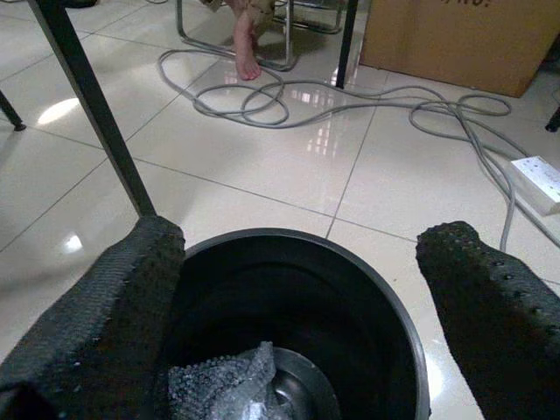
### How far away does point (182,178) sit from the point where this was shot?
about 80 centimetres

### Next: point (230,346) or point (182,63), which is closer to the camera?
point (230,346)

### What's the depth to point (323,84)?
about 108 centimetres

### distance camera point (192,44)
about 126 centimetres

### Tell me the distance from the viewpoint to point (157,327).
about 8 centimetres

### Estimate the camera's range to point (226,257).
about 36 centimetres

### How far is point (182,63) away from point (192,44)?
about 14 centimetres

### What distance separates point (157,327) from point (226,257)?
about 29 centimetres

